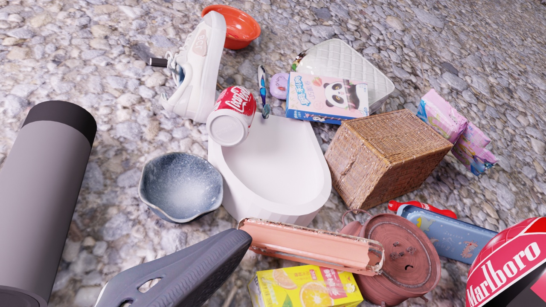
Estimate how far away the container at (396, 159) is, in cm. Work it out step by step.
Opposite edges: (332, 186), (447, 140)
Real size across the line of sight ≈ 21.3 cm
Size in the image = sqrt((447 - 332)^2 + (186 - 140)^2) = 124 px
Focal length ≈ 390 px
Depth = focal length * real size / size in the image = 390 * 21.3 / 124 = 67.0 cm
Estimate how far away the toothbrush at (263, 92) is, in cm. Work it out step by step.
Opposite edges: (261, 64), (266, 118)
Real size across the line of sight ≈ 10.5 cm
Size in the image = sqrt((266 - 261)^2 + (118 - 64)^2) = 54 px
Depth = focal length * real size / size in the image = 390 * 10.5 / 54 = 75.8 cm
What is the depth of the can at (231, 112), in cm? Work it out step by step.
Opposite edges: (247, 89), (218, 143)
Real size across the line of sight ≈ 9.6 cm
Size in the image = sqrt((247 - 218)^2 + (143 - 89)^2) = 61 px
Depth = focal length * real size / size in the image = 390 * 9.6 / 61 = 61.4 cm
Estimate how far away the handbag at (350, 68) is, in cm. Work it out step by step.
Opposite edges: (302, 51), (387, 98)
Real size across the line of sight ≈ 20.7 cm
Size in the image = sqrt((387 - 302)^2 + (98 - 51)^2) = 97 px
Depth = focal length * real size / size in the image = 390 * 20.7 / 97 = 83.2 cm
